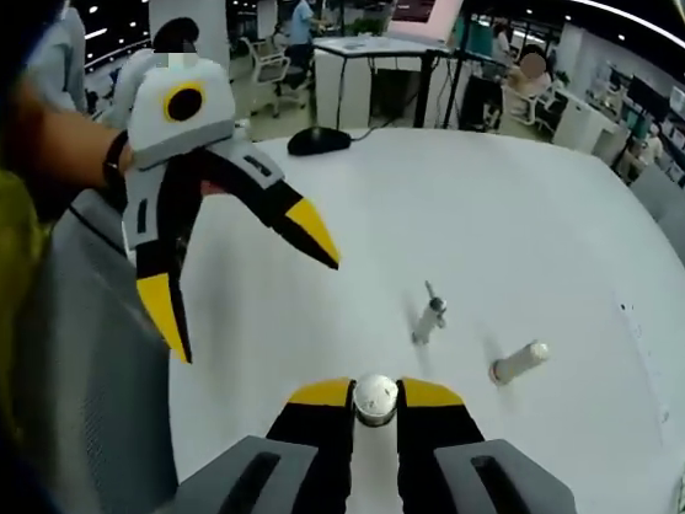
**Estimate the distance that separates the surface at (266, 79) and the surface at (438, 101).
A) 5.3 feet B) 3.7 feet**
A)

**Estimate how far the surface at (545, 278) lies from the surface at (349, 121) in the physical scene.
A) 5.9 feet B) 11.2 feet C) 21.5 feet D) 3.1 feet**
A)

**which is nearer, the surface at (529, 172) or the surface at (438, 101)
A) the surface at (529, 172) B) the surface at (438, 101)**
A)

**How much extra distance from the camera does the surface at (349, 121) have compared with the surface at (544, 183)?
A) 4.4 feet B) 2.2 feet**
A)

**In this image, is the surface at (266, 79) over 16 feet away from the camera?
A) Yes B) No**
B)

